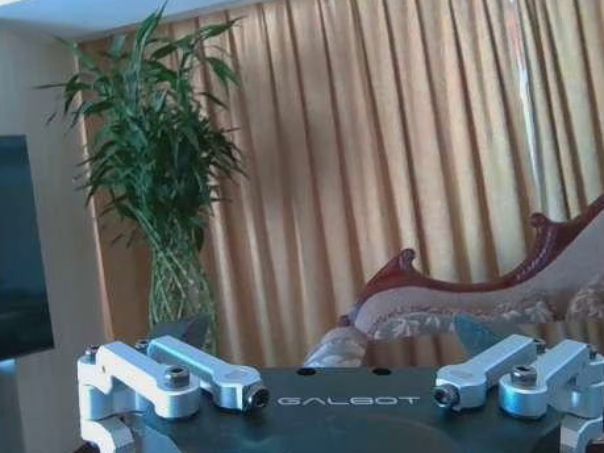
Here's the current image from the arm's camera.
Estimate the real-world distance between point (404,252) and point (192,250).
Answer:
Approximately 3.1 feet
Estimate the real-world distance between point (108,237) and point (600,95).
Answer:
Approximately 9.3 feet
Estimate the real-world distance between point (375,310) and point (269,240).
Answer:
Approximately 3.1 feet
Looking at this photo, what's the depth of point (269,240)?
Answer:
Approximately 9.7 feet
